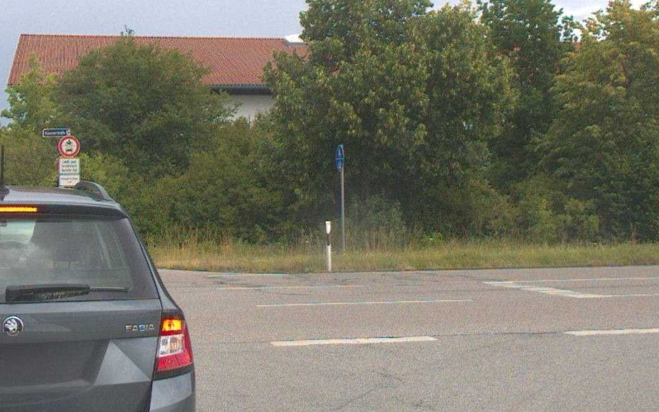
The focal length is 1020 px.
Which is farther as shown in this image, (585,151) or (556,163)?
(556,163)

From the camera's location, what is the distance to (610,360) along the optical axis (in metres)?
8.93

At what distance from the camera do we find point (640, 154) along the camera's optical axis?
31504mm

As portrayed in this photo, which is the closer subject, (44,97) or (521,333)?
(521,333)

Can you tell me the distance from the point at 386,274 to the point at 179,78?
55.5 ft

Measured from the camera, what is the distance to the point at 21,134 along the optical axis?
39327mm

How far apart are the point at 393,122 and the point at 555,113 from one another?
12.8m

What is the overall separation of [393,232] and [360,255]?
6.05 meters

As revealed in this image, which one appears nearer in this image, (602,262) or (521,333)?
(521,333)

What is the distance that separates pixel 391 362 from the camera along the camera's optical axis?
28.6 ft

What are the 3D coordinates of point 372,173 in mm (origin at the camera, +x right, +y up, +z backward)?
(1260, 897, -30324)

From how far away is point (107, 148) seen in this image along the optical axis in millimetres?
35767

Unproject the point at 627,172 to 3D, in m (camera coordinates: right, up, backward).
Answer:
(8.78, 0.97, -31.27)

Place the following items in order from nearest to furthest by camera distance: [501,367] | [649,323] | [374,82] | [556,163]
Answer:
[501,367], [649,323], [374,82], [556,163]

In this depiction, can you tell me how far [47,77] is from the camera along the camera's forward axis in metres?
45.1

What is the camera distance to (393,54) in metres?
30.3

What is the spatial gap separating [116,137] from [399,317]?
80.4 ft

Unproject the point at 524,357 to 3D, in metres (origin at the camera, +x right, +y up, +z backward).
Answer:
(1.66, -1.24, -9.03)

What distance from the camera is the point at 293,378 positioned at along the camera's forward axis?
8.09m

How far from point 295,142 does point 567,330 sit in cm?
1938

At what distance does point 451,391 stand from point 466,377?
596 millimetres

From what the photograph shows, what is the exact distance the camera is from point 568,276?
62.7ft

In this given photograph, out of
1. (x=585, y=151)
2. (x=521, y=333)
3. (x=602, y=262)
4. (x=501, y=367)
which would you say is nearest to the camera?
(x=501, y=367)
